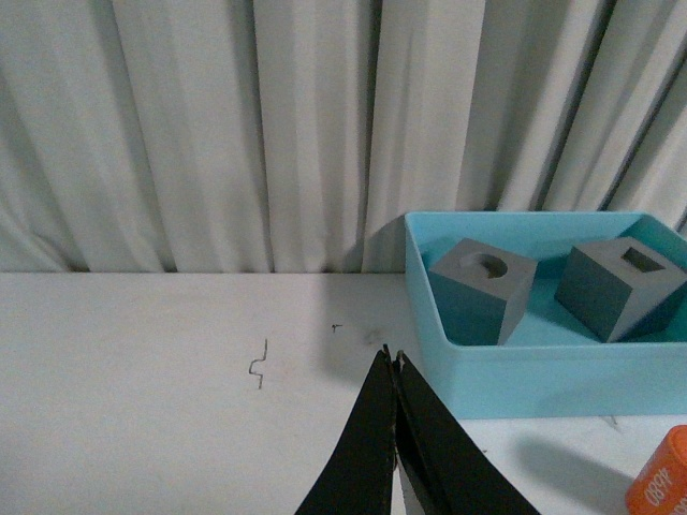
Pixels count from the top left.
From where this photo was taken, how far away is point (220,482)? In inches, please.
It's roughly 14.0 inches from the lens.

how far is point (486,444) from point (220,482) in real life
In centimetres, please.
Around 23.5 centimetres, point to point.

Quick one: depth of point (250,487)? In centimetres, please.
Estimated at 35.2 centimetres.

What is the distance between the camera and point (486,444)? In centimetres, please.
Somewhere near 38.5 centimetres.

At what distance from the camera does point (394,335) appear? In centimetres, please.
I'd estimate 50.2 centimetres.

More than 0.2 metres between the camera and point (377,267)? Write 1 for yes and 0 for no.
1

